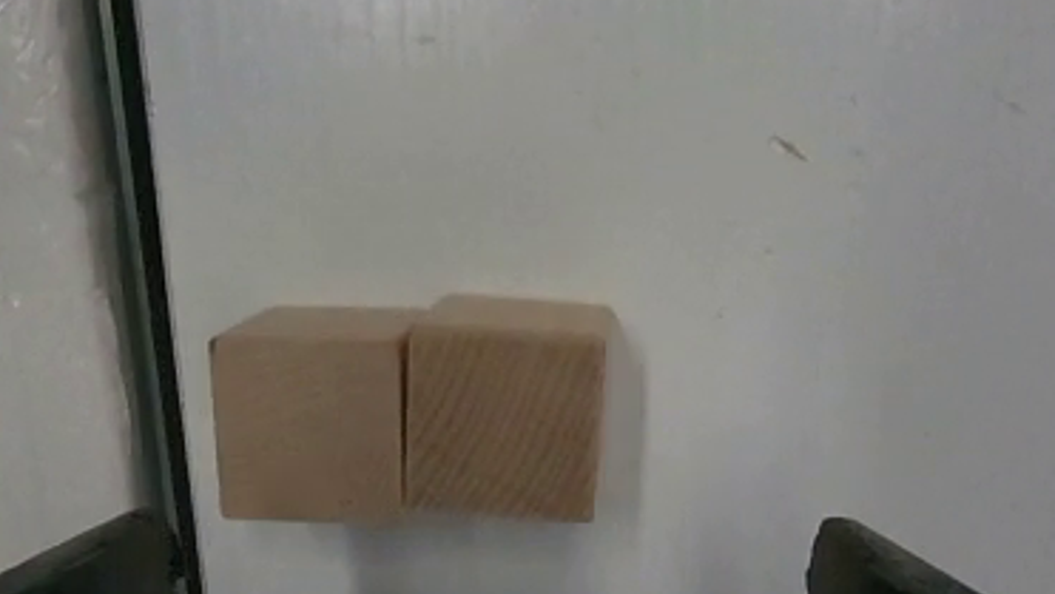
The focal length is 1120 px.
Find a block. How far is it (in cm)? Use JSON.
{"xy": [507, 373], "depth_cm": 17.0}
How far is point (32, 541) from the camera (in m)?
0.214
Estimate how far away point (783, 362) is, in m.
0.193
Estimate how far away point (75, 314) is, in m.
0.202
